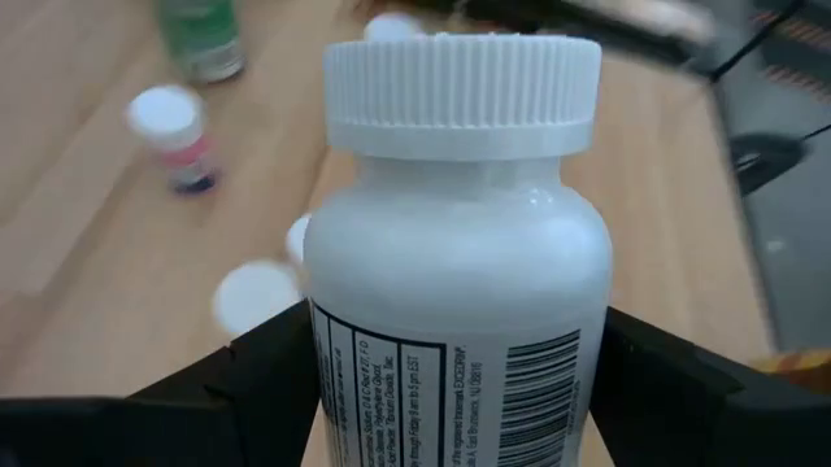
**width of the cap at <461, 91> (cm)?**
2 centimetres

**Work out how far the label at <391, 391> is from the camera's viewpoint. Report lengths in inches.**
3 inches

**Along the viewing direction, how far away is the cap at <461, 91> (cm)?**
6 centimetres

